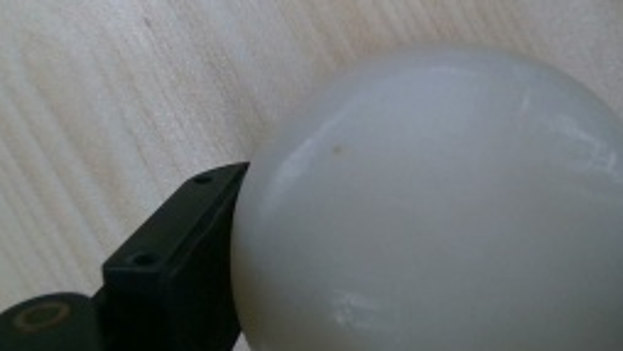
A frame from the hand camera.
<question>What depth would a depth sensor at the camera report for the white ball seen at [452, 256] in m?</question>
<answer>0.070 m</answer>
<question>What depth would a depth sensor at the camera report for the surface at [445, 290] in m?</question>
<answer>0.071 m</answer>
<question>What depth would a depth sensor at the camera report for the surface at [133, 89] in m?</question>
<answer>0.117 m</answer>
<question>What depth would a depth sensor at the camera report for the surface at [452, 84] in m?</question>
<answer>0.069 m</answer>
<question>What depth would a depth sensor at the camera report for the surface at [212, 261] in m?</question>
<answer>0.080 m</answer>
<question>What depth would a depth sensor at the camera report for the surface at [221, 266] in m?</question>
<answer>0.083 m</answer>
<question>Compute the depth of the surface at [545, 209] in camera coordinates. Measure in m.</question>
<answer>0.068 m</answer>
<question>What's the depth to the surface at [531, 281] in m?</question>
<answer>0.069 m</answer>
